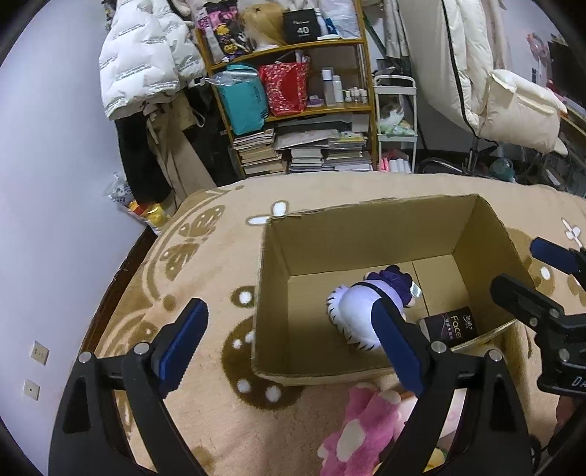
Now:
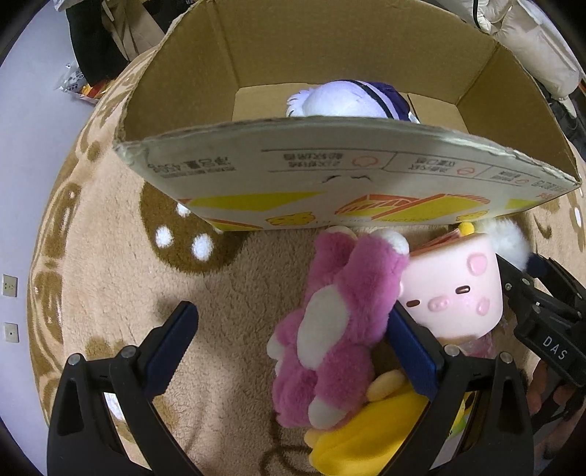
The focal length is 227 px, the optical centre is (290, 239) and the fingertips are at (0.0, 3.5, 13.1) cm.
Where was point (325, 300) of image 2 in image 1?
[353, 427]
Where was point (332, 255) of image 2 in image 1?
[356, 401]
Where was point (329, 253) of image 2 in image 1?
[355, 400]
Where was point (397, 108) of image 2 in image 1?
[401, 292]
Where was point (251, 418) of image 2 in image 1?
out of view
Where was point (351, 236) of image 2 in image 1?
[371, 389]
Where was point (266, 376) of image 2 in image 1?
[315, 469]
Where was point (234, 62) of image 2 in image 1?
[287, 262]
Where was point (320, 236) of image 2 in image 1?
[352, 389]
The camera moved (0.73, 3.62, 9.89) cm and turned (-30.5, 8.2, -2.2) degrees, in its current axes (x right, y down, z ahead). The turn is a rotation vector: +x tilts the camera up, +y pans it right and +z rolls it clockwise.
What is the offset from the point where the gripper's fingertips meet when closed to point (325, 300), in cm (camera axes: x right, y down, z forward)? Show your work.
Same point in image 1: (353, 427)
Lens distortion: too large to triangulate
Depth by eye ≈ 9.8 cm
Right of the camera = (x - centre x) · depth / focal length = (325 - 290) · 9.8 / 227 = 1.5 cm
Down from the camera = (y - centre y) · depth / focal length = (300 - 239) · 9.8 / 227 = 2.6 cm
From the fingertips = (right, down, depth) - fingertips = (1.5, 2.6, 9.8) - (0.0, 3.5, 13.1) = (1.5, -0.9, -3.3) cm
If I closed now, would that point be between the fingertips? maybe
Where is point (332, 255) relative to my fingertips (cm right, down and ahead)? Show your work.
Same point in image 1: (356, 401)
Lens distortion: too large to triangulate
Depth by eye ≈ 11.7 cm
Right of the camera = (x - centre x) · depth / focal length = (332 - 290) · 11.7 / 227 = 2.2 cm
Down from the camera = (y - centre y) · depth / focal length = (255 - 239) · 11.7 / 227 = 0.8 cm
From the fingertips = (right, down, depth) - fingertips = (2.2, 0.8, 11.7) - (0.0, 3.5, 13.1) = (2.2, -2.7, -1.4) cm
If I closed now, would that point be between the fingertips? no
